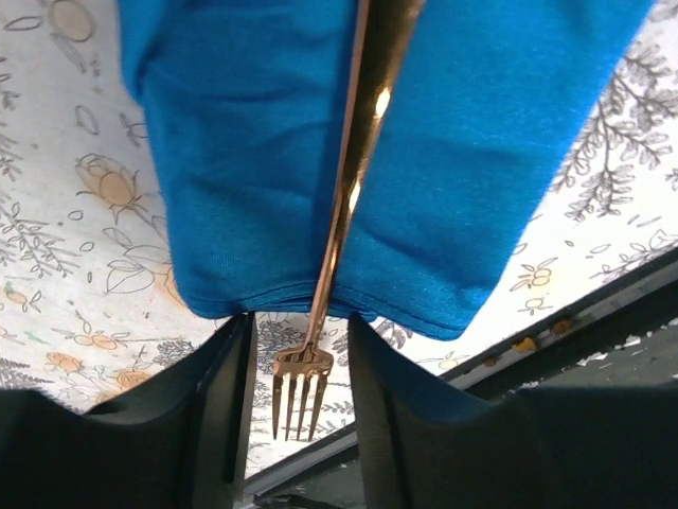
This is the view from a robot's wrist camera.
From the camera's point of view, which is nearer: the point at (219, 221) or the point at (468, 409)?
Going with the point at (468, 409).
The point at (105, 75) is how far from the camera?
Approximately 103 millimeters.
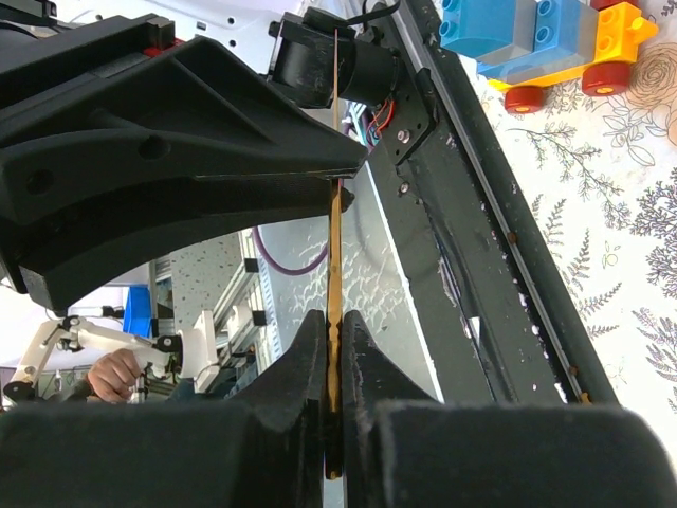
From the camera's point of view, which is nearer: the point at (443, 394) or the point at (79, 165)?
Going with the point at (79, 165).
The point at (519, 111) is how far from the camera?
Approximately 358 millimeters.
